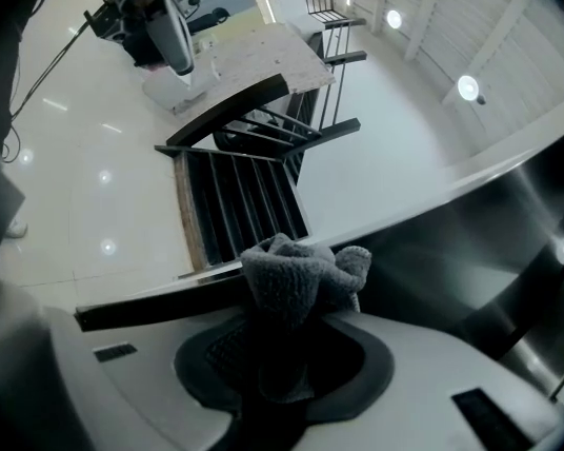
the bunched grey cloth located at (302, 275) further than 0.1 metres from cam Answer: No.
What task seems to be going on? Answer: The gripper seems to be wiping or handling something with a cloth near a glossy surface.
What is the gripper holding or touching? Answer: It appears to be holding a bunched grey cloth.
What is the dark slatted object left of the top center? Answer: A black slatted chair
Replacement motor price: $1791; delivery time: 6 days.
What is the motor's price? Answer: $1791
